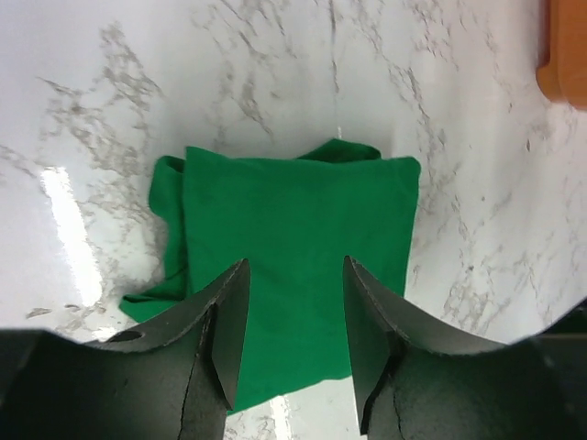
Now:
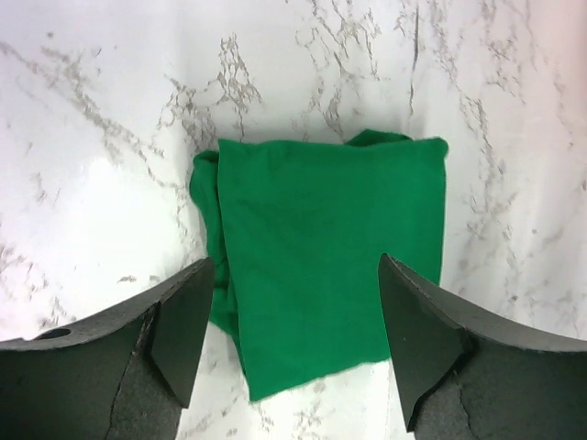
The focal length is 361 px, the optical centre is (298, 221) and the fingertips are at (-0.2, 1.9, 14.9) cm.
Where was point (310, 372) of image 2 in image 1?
[271, 391]
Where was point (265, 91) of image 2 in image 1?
[165, 83]
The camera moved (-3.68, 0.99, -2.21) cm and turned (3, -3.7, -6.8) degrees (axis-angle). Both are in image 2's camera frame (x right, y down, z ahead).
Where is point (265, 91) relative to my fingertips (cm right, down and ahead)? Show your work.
In image 1: (165, 83)
Lens distortion: small
With the camera's turn undone = (165, 83) rotated by (-3, 3.7, 6.8) degrees = (208, 94)
Parallax in x = 208 - 265 = -57 px
Pixels from centre = 208 - 298 = -90 px
Depth = (focal length * move right - pixels from centre * move ahead) / parallax = (361 * (-3.68) - (-90) * (-2.21)) / (-57) = (-1328.48 - 198.9) / (-57) = -1527.38 / (-57) = 26.8 cm
Right of the camera = (x - centre x) * depth / focal length = (265 - 298) * 26.8 / 361 = -2.4 cm
Down from the camera = (y - centre y) * depth / focal length = (91 - 221) * 26.8 / 361 = -9.7 cm
Offset = (right, down, depth) - fingertips = (-2.4, -9.7, 26.8) - (-0.2, 1.9, 14.9) = (-2.2, -11.6, 11.9) cm
Is that point where the fingertips would close? no
